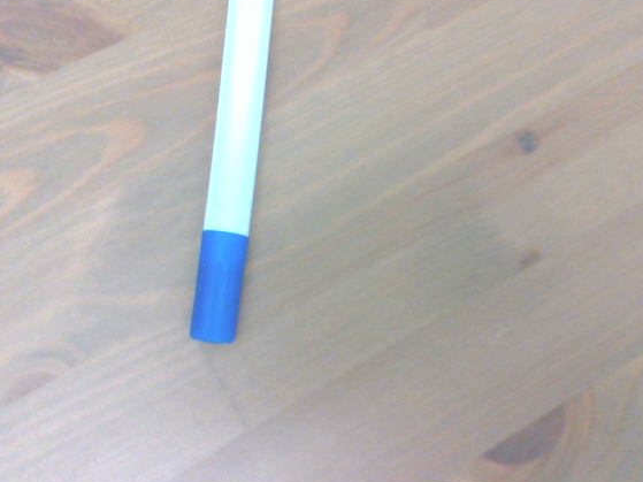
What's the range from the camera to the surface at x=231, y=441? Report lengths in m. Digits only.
0.225
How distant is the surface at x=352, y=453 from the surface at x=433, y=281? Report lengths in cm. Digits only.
6.4
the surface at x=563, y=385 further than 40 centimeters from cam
No
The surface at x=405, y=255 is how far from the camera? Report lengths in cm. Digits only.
24.0
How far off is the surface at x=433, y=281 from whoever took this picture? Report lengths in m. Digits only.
0.240
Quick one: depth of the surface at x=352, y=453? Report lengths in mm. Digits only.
228
